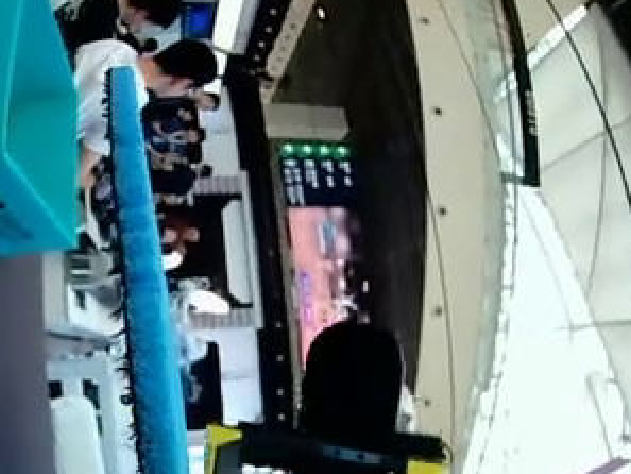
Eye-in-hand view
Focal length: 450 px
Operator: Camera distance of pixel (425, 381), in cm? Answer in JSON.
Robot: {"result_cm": 605.6}
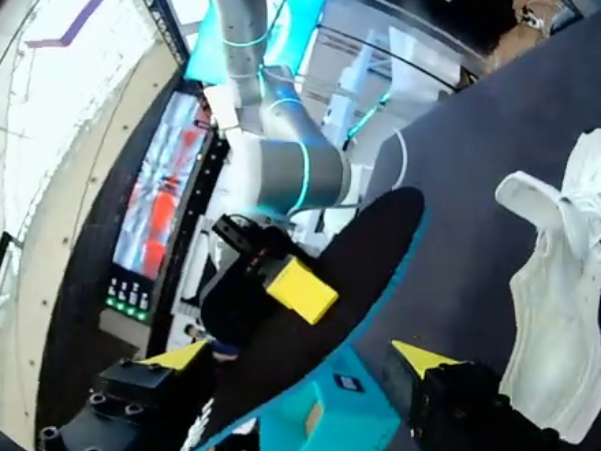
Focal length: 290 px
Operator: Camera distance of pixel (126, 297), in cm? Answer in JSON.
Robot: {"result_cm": 633.8}
